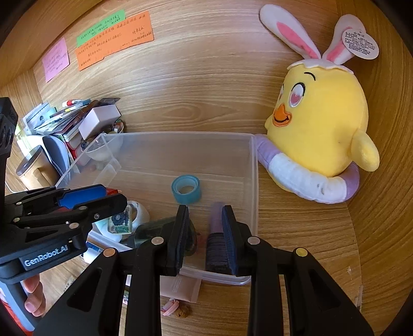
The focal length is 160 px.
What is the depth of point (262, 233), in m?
0.17
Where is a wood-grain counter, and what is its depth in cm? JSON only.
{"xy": [297, 233], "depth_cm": 16.0}
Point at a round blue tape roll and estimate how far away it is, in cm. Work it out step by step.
Position in the image: (186, 192)
Endpoints: (172, 192), (200, 188)
Apparent span = √((200 − 172)² + (192 − 188)²) = 28 px
Physical span ≈ 3.7 cm
Distance from the camera = focal length × physical span ÷ apparent span = 160 × 3.7 ÷ 28 = 21.1 cm
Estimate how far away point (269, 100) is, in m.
0.24
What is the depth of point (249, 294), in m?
0.12
